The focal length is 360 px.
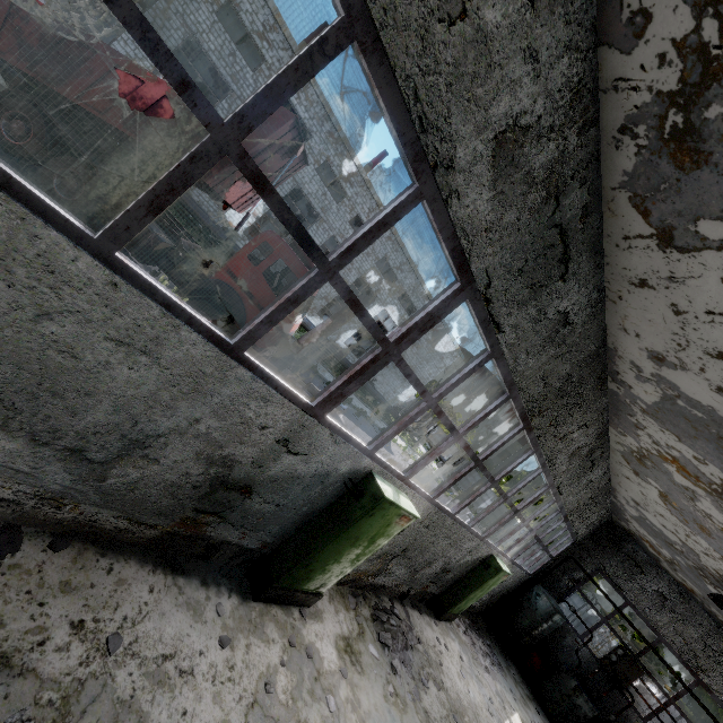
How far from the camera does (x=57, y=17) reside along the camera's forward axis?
793cm

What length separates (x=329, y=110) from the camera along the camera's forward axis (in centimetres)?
2302

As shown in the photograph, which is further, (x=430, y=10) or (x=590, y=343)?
(x=590, y=343)

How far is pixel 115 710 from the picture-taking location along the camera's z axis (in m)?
3.12

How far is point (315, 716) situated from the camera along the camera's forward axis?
15.7ft

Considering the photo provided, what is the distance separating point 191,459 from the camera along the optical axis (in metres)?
3.91

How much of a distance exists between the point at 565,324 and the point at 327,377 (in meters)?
19.9

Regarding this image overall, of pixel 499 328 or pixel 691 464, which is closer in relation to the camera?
pixel 499 328

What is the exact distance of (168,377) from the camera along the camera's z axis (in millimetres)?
3258

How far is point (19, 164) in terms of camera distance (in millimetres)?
8758

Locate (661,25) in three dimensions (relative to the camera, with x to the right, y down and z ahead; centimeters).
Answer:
(225, -252, 271)

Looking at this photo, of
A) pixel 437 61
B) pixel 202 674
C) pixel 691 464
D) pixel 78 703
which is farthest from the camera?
pixel 691 464

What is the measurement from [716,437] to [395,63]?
6910mm

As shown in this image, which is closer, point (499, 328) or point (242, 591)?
point (499, 328)

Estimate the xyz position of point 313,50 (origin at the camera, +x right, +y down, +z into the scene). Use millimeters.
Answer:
(-319, -2068, 2402)

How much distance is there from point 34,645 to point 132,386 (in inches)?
88.0

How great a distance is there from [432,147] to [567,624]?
18.9 meters

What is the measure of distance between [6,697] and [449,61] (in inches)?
227

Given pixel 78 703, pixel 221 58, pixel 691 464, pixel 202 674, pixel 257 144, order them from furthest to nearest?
pixel 221 58
pixel 257 144
pixel 691 464
pixel 202 674
pixel 78 703

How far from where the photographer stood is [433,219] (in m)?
3.54

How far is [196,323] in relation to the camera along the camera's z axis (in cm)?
312

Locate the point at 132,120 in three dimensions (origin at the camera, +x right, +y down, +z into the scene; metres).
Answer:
(-5.28, -5.57, 8.34)

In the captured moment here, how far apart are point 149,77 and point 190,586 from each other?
407 inches
